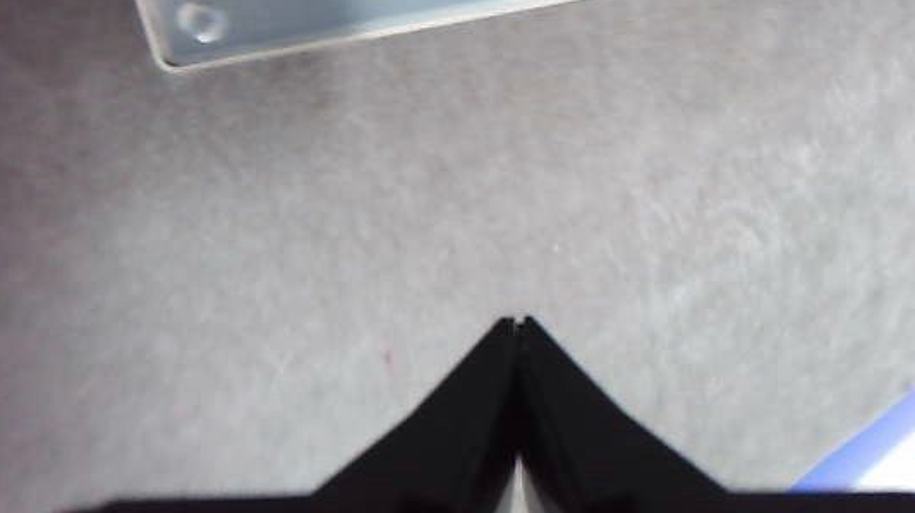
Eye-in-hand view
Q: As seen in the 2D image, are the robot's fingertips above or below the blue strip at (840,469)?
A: above
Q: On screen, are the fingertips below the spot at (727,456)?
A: no
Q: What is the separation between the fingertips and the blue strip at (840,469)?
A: roughly 12.3 in
